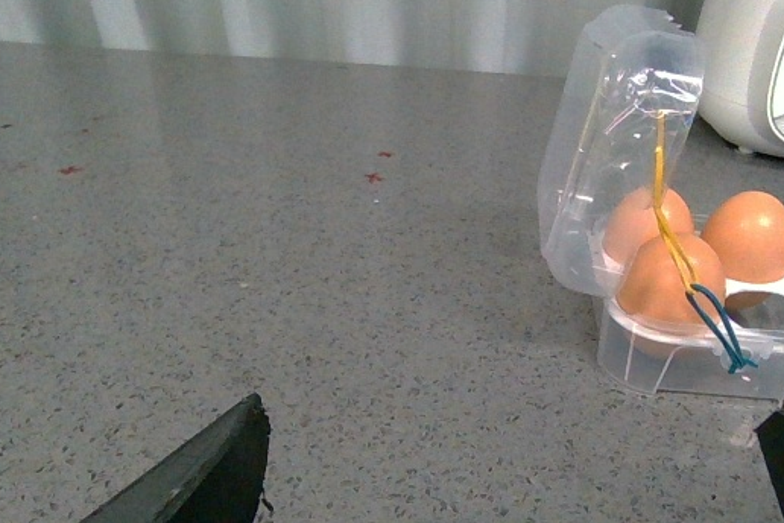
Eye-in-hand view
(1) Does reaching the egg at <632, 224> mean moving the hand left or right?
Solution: right
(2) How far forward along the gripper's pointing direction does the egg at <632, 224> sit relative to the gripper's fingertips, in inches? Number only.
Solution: 6.6
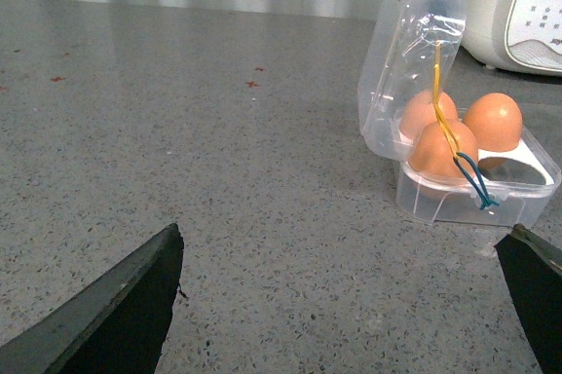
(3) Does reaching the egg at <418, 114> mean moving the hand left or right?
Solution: right
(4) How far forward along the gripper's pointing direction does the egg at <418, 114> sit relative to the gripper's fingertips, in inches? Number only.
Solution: 6.1
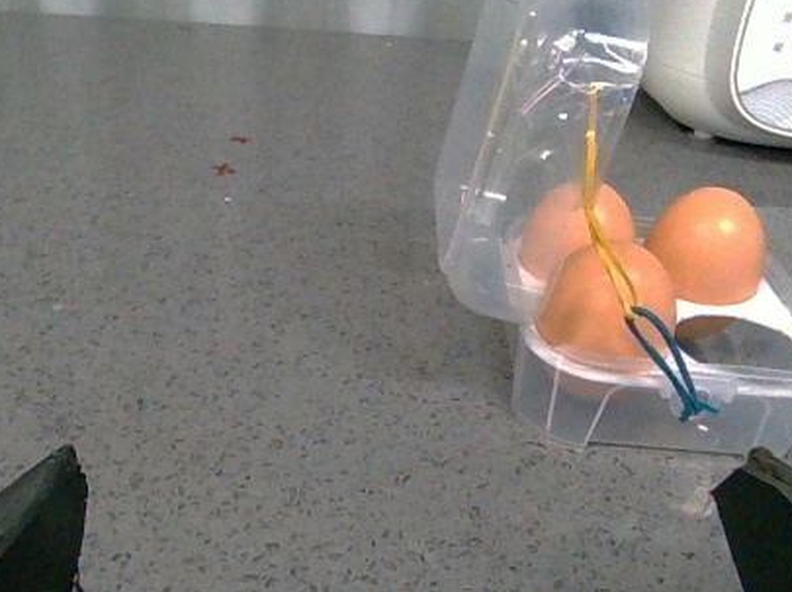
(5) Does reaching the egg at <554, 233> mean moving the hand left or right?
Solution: right
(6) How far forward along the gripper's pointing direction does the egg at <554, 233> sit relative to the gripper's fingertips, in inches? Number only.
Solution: 6.1
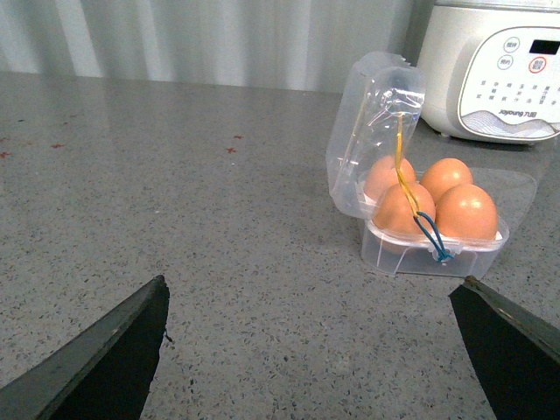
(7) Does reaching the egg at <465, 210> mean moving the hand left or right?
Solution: right
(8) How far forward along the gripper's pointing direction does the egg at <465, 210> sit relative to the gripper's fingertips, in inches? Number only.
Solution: 5.2
